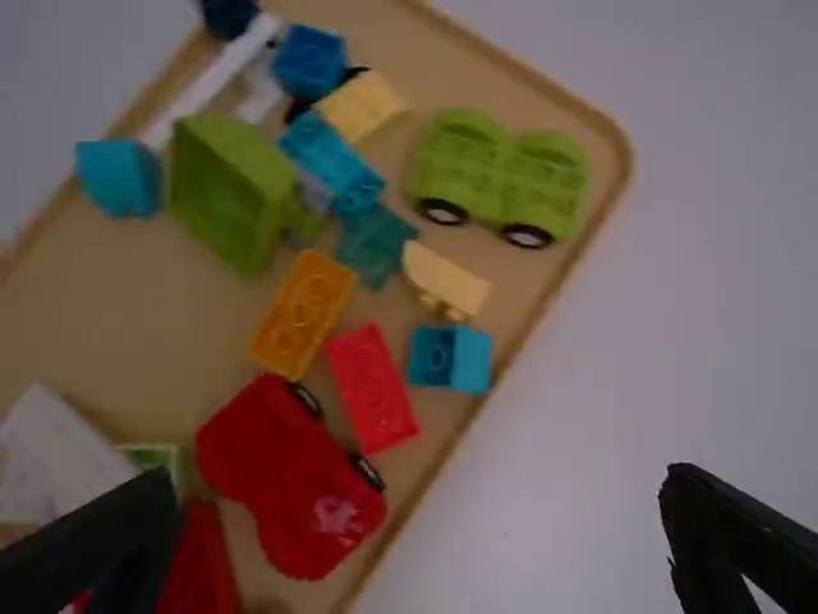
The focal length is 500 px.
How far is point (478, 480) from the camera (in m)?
0.269
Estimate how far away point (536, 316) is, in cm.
28.2
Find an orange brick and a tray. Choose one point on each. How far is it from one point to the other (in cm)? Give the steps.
Orange brick: at (303, 314), depth ~ 26.1 cm
Tray: at (76, 308), depth ~ 28.0 cm
Gap in the image plane ~ 13.4 cm
Depth gap = 28.0 - 26.1 = 1.9 cm
Straight-line distance = sqrt(gap in the image plane**2 + depth gap**2) = sqrt(13.4**2 + 1.9**2) = 13.5 cm
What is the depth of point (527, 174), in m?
0.272
